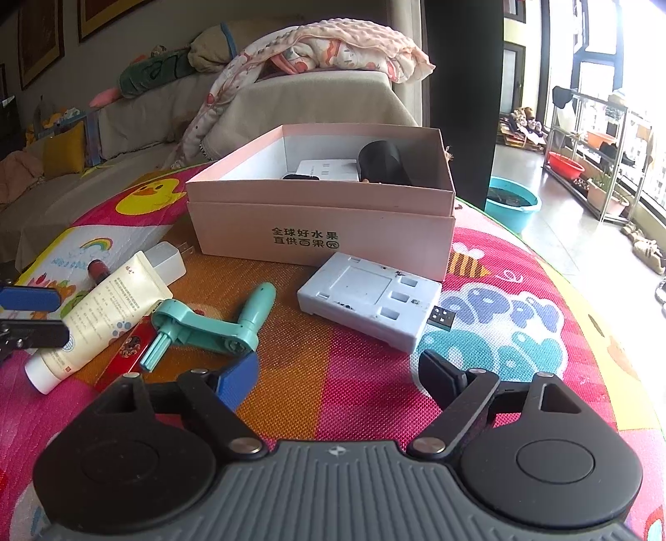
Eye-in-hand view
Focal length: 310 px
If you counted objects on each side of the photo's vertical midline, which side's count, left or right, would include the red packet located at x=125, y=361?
left
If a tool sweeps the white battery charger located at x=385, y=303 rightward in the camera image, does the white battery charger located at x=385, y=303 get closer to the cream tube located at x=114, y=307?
no
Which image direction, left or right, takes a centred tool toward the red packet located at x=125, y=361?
left
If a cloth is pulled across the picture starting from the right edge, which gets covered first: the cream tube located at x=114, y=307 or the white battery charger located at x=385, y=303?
the white battery charger
